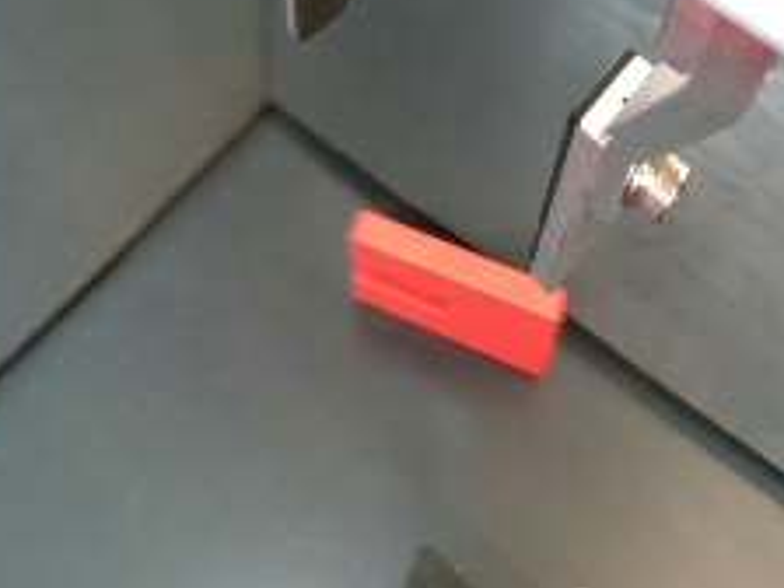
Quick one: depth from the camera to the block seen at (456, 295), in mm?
258 millimeters
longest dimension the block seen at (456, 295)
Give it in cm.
10.0 centimeters
